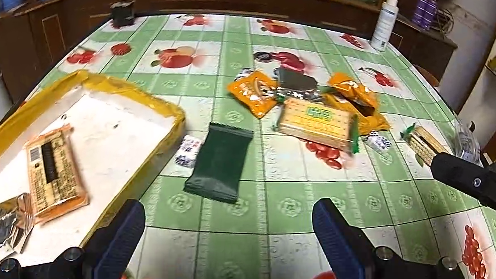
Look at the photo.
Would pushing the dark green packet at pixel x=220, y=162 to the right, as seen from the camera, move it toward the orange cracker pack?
no
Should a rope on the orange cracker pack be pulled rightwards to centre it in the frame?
yes
